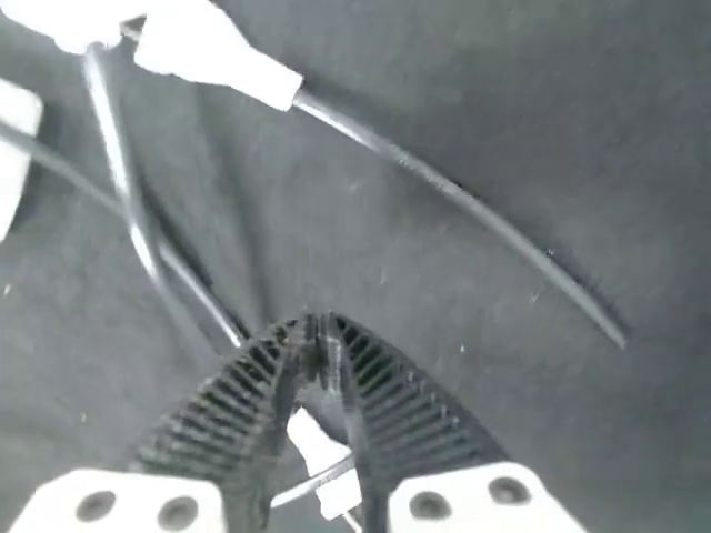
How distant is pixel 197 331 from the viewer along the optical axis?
0.17 meters

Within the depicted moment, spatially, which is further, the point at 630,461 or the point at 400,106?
the point at 630,461

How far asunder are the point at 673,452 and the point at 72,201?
0.712 feet

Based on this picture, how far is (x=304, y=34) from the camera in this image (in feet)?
0.45

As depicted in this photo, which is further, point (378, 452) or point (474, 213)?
point (474, 213)

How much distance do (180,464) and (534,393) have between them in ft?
0.42

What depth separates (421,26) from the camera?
13.4 centimetres

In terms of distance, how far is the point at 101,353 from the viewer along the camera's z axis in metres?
0.17

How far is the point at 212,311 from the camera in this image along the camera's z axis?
166mm

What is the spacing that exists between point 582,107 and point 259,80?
0.290 ft

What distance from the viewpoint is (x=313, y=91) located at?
0.463 feet

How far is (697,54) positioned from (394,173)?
0.281 feet

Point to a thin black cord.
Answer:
(194,293)

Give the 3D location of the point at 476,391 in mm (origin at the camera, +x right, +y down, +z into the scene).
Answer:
(43, 45, 172)

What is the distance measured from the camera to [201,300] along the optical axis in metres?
0.17

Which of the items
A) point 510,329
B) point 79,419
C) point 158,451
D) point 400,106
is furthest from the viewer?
point 79,419

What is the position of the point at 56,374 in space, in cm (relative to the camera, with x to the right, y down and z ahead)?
(-10.3, 4.0, 17.8)

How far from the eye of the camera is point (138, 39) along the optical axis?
0.14 meters
